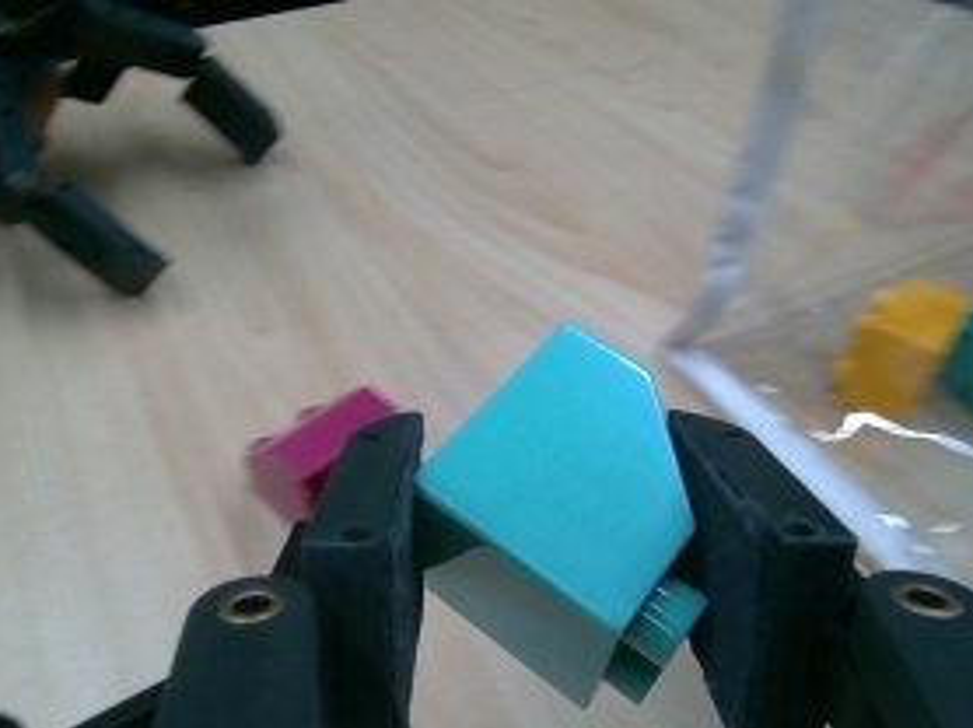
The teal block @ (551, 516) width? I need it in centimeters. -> roughly 3.5 cm
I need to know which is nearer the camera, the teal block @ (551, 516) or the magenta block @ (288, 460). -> the teal block
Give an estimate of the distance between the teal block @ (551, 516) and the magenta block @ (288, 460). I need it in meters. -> roughly 0.102 m
